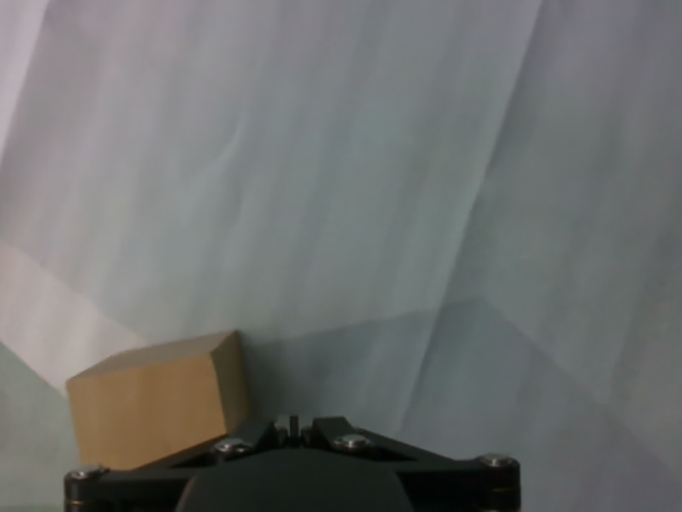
Input: Can you tell if the surface at <87, 46> is closer to the camera than the small block near <152, 403>? Reply YES or NO.
Output: NO
Input: Can you tell if the surface at <193, 379> is closer to the camera than the surface at <240, 342>? Reply YES or NO.
Output: YES
Input: Check: the surface at <299, 334> nearer than 42 cm to camera? Reply YES or NO.
Output: YES
Input: what depth is the surface at <544, 295> at
Tell me briefly.
Output: Estimated at 30.8 cm.
